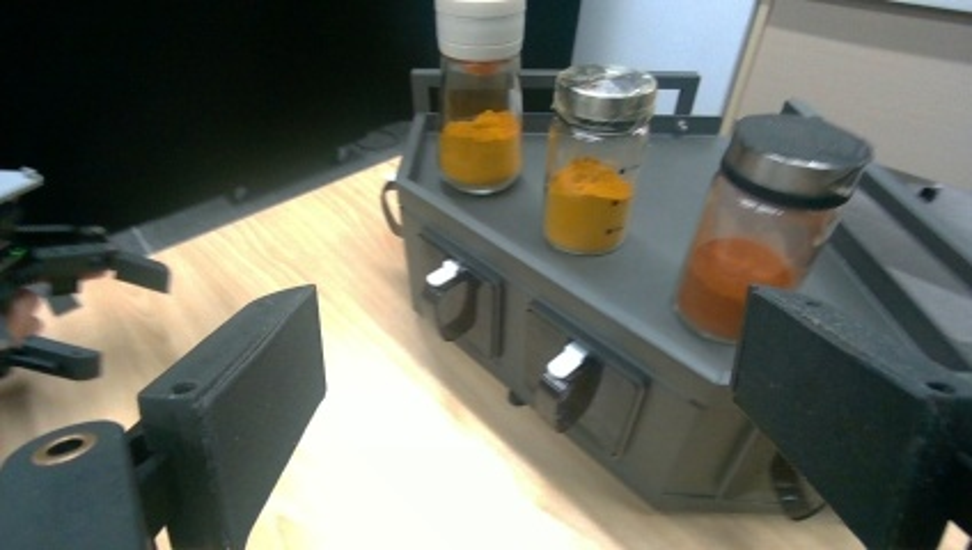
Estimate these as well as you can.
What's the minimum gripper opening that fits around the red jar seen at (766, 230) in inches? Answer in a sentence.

It's about 2.1 inches across.

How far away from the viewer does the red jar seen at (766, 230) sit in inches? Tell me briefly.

Roughly 8.8 inches.

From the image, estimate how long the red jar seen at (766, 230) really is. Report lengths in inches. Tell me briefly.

Roughly 4.6 inches.

